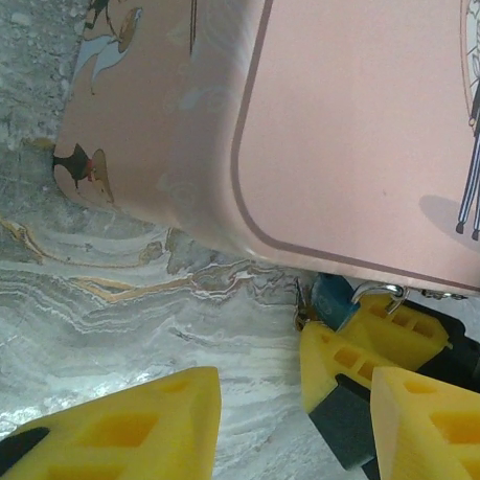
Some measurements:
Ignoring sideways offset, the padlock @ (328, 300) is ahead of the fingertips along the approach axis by 4 in.
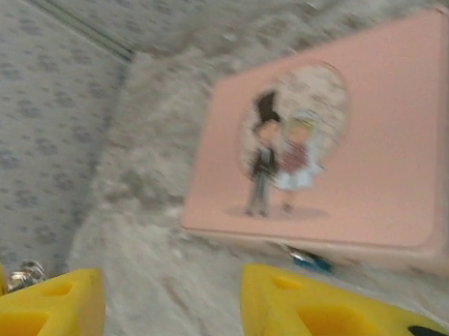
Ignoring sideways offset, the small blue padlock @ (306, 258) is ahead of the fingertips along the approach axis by 7 in.
